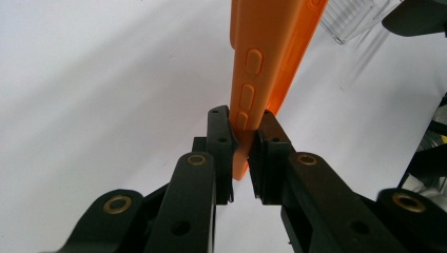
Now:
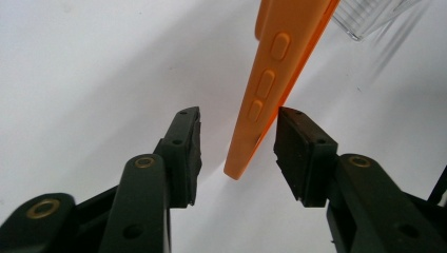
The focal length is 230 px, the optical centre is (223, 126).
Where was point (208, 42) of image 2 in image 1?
[208, 35]
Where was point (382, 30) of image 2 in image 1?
[361, 36]
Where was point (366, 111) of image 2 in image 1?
[347, 108]
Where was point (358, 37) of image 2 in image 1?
[342, 41]
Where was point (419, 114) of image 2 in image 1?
[390, 113]
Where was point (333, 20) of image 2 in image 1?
[321, 24]
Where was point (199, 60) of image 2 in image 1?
[199, 51]
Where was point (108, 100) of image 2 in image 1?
[108, 84]
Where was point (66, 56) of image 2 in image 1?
[66, 37]
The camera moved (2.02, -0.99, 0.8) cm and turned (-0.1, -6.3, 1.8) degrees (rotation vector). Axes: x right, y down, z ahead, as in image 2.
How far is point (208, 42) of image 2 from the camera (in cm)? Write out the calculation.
Match in image 1: (208, 35)
Lens distortion: small
Without the rotation = (208, 35) rotated by (0.1, 6.3, -1.8) degrees = (230, 35)
Shift in x = 230 − 208 = 22 px
Pixels from centre = 230 − 223 = 7 px
Depth = (focal length × move right − pixels from centre × move ahead) / shift = (230 × 2.02 − 7 × 0.8) / 22 = (464.6 − 5.6) / 22 = 459 / 22 = 20.9 cm
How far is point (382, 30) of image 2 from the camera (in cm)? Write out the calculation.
Match in image 1: (361, 36)
Lens distortion: small
Without the rotation = (361, 36) rotated by (0.1, 6.3, -1.8) degrees = (395, 24)
Shift in x = 395 − 382 = 13 px
Pixels from centre = 395 − 223 = 172 px
Depth = (focal length × move right − pixels from centre × move ahead) / shift = (230 × 2.02 − 172 × 0.8) / 13 = (464.6 − 137.6) / 13 = 327 / 13 = 25.2 cm
